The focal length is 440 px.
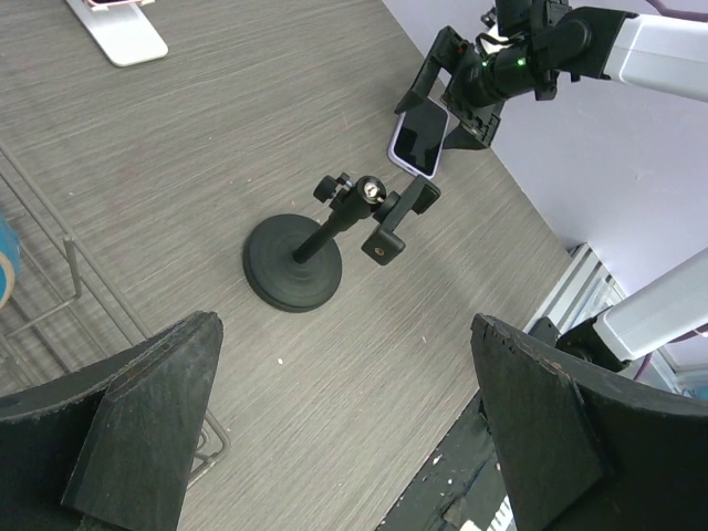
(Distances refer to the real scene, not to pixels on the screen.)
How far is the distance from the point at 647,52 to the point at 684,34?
26 millimetres

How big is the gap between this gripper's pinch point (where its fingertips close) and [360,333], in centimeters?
35.0

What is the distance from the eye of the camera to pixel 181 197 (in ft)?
1.474

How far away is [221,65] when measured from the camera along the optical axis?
52.7 cm

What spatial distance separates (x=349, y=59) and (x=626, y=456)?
66.6 cm

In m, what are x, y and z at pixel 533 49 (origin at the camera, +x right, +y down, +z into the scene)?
(0.189, -0.231, 0.455)

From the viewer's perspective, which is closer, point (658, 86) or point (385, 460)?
point (658, 86)

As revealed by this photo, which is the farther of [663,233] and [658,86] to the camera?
[663,233]

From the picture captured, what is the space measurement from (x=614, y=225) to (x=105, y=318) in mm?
750

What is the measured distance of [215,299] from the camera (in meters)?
0.431

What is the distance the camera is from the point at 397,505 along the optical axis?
0.449 m

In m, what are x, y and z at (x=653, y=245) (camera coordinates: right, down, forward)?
(0.487, -0.037, 0.701)

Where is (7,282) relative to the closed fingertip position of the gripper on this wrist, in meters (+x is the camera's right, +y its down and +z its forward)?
(-0.207, -0.009, 0.110)

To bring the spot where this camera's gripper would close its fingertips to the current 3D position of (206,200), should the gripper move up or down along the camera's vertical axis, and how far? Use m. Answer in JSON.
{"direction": "up", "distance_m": 0.089}

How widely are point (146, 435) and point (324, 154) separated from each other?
19.58 inches

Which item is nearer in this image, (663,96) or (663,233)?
(663,96)

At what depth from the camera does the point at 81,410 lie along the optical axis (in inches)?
2.83

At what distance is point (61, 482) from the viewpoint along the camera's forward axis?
67mm

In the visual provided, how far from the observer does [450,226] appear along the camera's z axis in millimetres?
623

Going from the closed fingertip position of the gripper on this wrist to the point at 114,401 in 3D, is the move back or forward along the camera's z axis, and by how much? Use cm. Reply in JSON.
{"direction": "back", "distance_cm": 6.8}

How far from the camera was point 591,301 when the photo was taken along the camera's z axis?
2.369ft

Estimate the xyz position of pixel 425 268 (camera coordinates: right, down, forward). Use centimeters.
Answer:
(9.3, 0.1, 57.4)

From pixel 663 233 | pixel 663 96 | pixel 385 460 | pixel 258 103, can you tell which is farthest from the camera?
pixel 663 233

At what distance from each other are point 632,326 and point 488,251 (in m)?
0.237

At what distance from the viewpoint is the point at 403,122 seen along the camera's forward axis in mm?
635

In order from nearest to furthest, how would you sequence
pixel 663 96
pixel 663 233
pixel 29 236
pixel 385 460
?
pixel 29 236, pixel 385 460, pixel 663 96, pixel 663 233

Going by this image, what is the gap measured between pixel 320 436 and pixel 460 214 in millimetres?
375
